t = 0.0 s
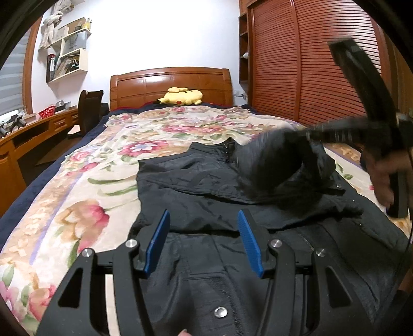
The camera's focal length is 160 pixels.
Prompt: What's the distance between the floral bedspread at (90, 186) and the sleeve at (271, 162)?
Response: approx. 17.1 inches

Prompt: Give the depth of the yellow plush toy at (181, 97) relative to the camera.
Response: approx. 57.9 inches

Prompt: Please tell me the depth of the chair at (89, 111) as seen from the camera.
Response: approx. 37.7 inches

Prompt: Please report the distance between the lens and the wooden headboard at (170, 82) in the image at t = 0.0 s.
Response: approx. 62.0 inches

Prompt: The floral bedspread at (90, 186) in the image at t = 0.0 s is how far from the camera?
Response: approx. 13.8 inches

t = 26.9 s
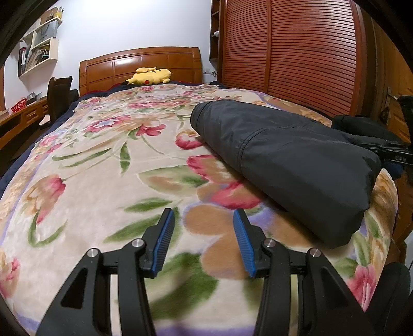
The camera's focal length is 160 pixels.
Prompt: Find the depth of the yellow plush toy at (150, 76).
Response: approx. 51.2 inches

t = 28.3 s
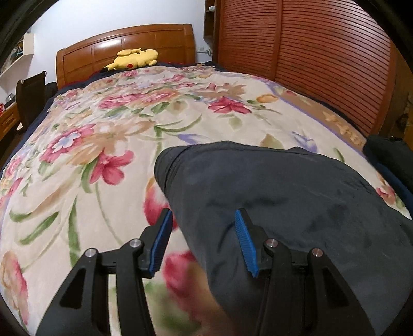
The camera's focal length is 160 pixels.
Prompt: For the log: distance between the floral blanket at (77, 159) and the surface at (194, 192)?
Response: approx. 12.0 inches

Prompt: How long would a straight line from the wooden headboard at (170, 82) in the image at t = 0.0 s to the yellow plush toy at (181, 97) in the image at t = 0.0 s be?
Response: approx. 12.3 inches

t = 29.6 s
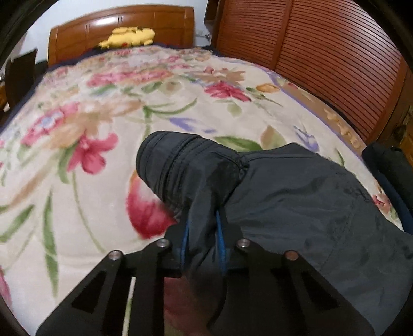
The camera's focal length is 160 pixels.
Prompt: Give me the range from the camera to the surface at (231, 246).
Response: approx. 3.0 inches

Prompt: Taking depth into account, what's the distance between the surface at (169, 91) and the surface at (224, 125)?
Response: approx. 7.6 inches

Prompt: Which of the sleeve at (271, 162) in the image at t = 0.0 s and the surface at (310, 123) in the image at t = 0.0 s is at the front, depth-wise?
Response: the sleeve at (271, 162) in the image at t = 0.0 s

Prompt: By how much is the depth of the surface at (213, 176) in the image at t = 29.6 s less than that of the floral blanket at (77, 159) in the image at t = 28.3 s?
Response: 5.5 inches

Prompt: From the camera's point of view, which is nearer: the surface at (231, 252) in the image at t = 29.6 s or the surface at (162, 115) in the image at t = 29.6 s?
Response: the surface at (231, 252) in the image at t = 29.6 s

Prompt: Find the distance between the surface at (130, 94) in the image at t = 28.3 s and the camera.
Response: approx. 25.3 inches

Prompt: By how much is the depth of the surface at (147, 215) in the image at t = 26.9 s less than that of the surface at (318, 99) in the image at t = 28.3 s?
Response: 15.9 inches

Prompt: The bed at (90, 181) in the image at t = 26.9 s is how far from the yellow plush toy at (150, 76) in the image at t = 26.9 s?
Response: approx. 57.8 inches

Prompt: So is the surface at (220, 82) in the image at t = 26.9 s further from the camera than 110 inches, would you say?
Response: no

